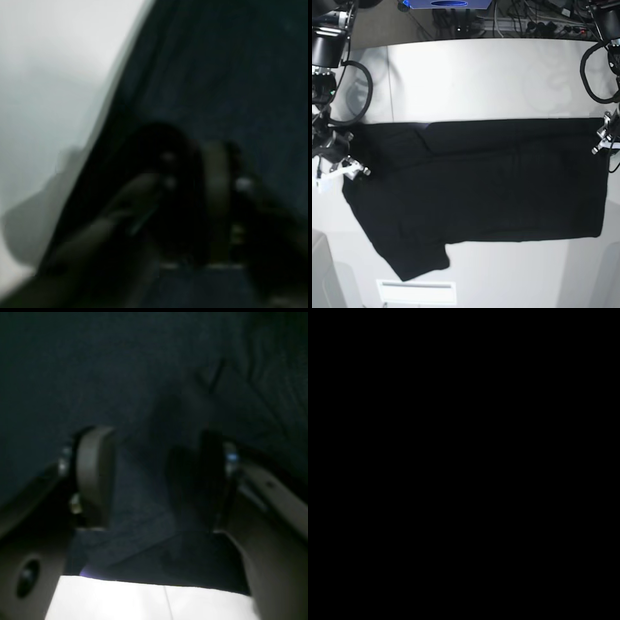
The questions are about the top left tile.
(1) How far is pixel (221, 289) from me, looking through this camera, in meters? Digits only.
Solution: 0.166
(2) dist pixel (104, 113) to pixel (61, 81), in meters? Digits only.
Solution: 0.025
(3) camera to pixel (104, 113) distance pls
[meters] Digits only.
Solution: 0.154
